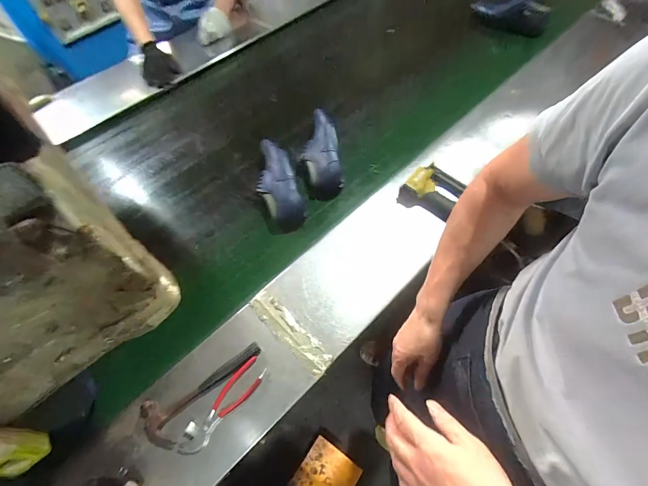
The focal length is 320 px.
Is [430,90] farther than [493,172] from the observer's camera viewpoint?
Yes

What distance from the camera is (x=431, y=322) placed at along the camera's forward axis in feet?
1.59

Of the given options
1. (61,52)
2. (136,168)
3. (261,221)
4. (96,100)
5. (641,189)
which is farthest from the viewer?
(61,52)

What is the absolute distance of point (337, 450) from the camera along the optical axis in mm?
1104

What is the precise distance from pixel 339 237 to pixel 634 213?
2.048 feet

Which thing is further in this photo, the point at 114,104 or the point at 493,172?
the point at 114,104

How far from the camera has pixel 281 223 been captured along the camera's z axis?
844mm

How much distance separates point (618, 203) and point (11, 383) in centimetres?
48.8

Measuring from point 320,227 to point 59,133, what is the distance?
110.7 centimetres

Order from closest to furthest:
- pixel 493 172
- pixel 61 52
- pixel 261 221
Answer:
pixel 493 172
pixel 261 221
pixel 61 52

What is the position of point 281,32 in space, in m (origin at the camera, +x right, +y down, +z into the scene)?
(-0.156, -0.770, 1.161)

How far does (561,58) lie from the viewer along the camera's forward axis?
3.831 ft

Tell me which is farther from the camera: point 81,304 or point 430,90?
point 430,90

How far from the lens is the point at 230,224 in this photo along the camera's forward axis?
0.86 m

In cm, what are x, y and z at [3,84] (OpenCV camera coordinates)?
(-110.1, -54.3, 109.2)

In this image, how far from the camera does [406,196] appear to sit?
0.81 meters

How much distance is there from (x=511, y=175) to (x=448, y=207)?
1.379 feet

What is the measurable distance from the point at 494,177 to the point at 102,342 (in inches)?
19.07

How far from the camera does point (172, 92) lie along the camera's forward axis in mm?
1068

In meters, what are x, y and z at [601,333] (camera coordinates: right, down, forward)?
(0.211, 0.069, 0.242)

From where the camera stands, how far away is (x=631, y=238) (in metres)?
0.22

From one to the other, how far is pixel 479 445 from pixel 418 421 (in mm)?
58

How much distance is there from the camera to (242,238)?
84.3cm
